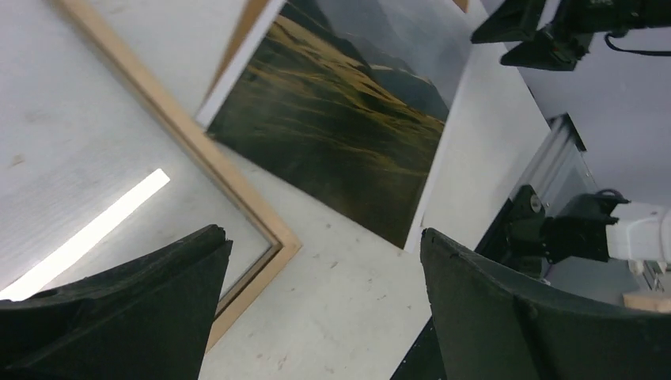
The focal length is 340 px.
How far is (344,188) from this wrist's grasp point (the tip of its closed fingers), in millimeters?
262

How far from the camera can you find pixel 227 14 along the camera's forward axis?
36.0 cm

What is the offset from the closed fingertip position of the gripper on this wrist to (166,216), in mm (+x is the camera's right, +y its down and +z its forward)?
(-149, 3, 164)

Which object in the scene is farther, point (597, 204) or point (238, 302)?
point (597, 204)

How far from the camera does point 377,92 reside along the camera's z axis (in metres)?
0.447

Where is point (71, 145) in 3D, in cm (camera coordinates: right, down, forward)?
(-21.9, -4.1, 28.3)

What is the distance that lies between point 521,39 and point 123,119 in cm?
41.3

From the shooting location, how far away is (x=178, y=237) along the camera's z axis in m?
0.317

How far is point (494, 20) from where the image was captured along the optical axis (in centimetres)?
39.4

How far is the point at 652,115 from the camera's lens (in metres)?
0.582

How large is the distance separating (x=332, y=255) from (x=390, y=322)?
118mm

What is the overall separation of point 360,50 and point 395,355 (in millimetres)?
389

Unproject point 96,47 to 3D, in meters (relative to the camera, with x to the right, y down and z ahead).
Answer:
(-0.209, -0.130, 0.299)

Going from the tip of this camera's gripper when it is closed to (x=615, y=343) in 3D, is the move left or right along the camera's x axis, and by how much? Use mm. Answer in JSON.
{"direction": "right", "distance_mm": 44}

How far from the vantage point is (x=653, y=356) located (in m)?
0.043

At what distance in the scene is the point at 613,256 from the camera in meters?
0.414

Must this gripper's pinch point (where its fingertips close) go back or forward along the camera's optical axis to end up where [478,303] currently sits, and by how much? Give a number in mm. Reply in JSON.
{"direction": "back", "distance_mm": 62}

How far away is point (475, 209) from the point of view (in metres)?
0.524

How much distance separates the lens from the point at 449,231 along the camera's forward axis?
1.608 ft

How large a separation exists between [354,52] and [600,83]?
1.569 feet

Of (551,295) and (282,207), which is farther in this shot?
(282,207)

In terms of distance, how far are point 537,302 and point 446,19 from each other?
1.852 ft

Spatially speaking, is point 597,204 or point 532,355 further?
point 597,204

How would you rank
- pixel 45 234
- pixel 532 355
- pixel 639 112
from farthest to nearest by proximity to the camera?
pixel 639 112, pixel 45 234, pixel 532 355

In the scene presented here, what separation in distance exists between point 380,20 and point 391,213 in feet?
0.860

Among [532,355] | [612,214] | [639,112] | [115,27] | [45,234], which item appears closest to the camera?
[532,355]

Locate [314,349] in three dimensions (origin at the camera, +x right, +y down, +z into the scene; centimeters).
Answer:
(-2.1, 16.9, 37.2)
